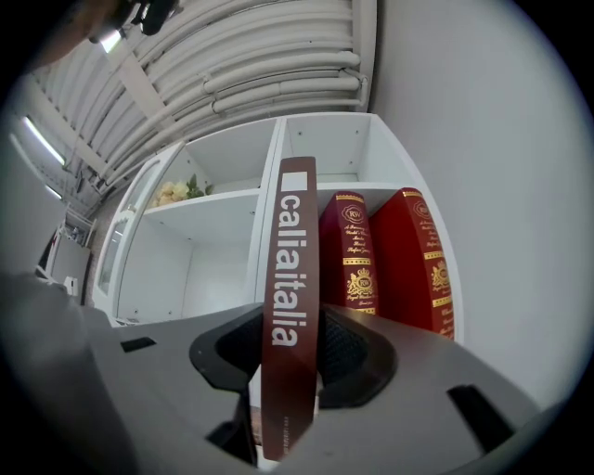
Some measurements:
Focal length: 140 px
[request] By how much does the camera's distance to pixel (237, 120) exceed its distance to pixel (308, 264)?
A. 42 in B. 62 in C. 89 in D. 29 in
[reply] D.
